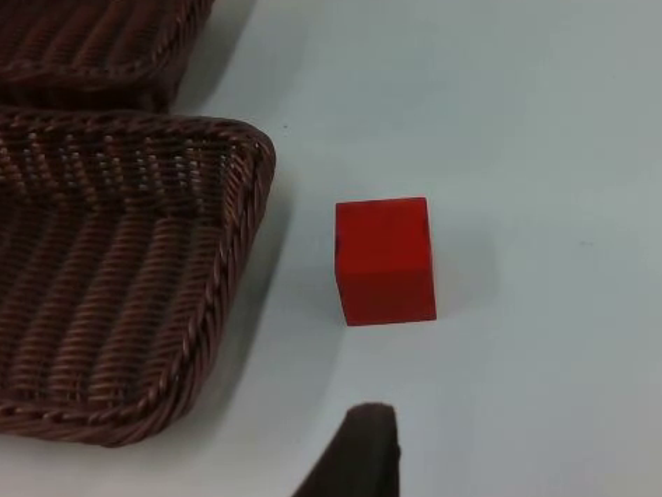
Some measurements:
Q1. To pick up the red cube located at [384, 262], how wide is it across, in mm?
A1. I'd estimate 49 mm.

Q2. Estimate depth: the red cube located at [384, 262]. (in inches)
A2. Somewhere near 17.0 in.

